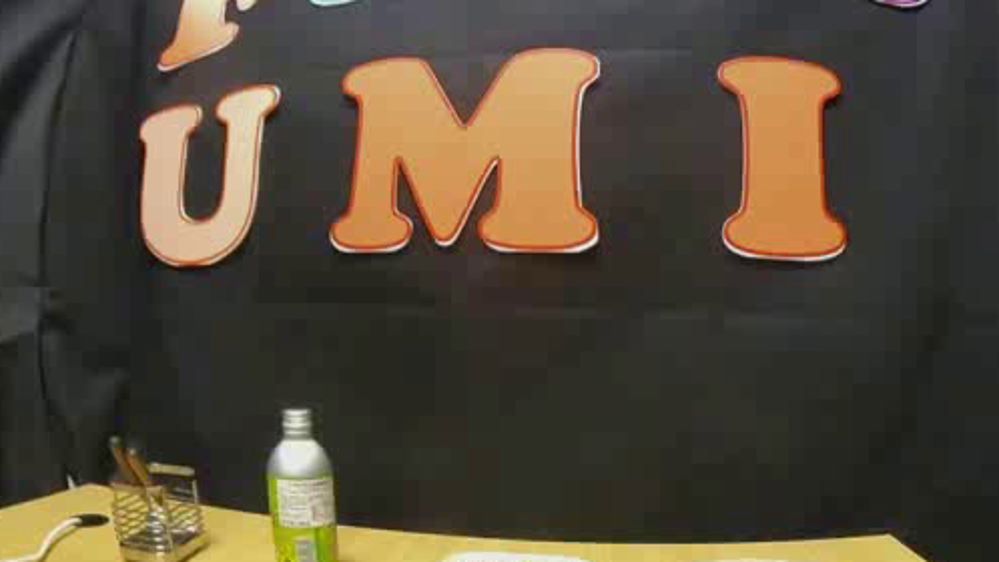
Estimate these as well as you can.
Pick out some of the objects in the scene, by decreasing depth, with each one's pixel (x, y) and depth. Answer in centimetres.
- orange letter: [173, 237], 96.3 cm
- orange letter: [528, 121], 81.6 cm
- orange letter: [783, 213], 77.5 cm

